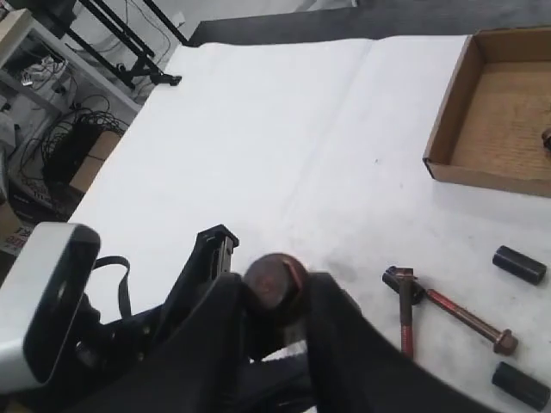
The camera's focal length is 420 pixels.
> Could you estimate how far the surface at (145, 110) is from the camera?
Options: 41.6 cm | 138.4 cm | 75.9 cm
75.9 cm
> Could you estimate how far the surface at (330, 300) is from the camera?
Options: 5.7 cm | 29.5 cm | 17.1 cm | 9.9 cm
9.9 cm
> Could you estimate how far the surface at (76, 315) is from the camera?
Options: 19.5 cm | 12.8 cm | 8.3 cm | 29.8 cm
19.5 cm
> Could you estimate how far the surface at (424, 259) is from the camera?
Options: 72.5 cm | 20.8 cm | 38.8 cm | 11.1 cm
38.8 cm
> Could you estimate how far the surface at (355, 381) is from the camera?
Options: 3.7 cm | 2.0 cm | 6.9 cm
6.9 cm
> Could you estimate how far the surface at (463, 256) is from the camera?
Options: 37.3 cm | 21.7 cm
37.3 cm
